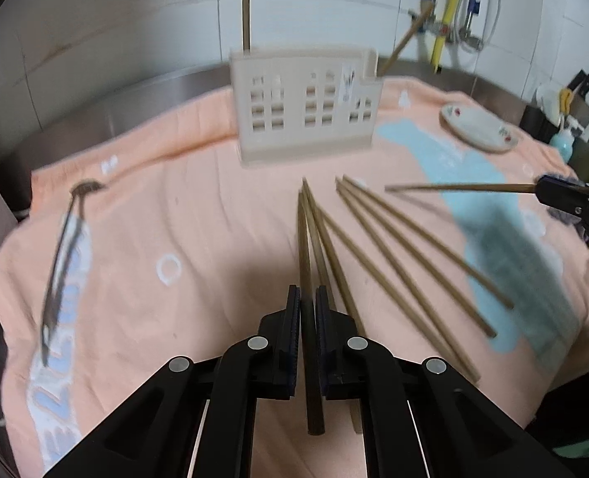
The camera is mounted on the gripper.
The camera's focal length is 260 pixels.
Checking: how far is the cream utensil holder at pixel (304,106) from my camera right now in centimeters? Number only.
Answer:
26.4
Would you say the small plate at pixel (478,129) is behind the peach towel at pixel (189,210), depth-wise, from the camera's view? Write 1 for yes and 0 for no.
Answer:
1
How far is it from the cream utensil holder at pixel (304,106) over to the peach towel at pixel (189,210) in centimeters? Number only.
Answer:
17.2
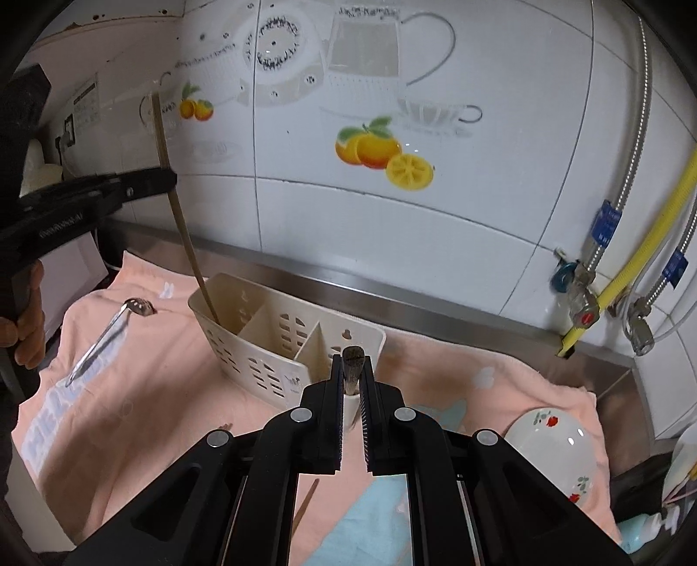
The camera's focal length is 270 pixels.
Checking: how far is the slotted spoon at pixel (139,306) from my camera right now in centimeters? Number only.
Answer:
36.3
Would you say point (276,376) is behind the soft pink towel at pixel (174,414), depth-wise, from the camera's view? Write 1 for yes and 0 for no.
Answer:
0
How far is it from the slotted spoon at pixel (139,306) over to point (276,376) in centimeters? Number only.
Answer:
32.6
